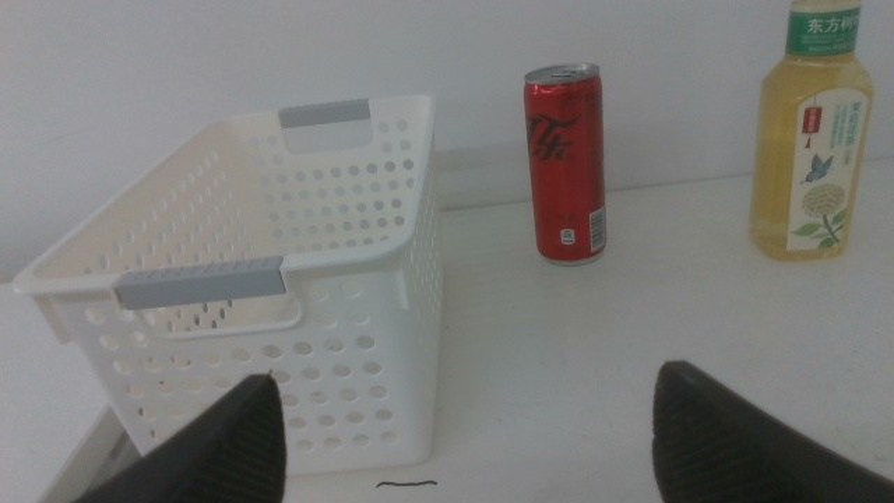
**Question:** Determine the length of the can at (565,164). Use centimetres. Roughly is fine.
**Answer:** 15

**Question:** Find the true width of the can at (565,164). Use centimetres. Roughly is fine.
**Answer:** 5

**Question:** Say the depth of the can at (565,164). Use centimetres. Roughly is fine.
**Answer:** 45

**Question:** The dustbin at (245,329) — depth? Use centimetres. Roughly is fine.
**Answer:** 27

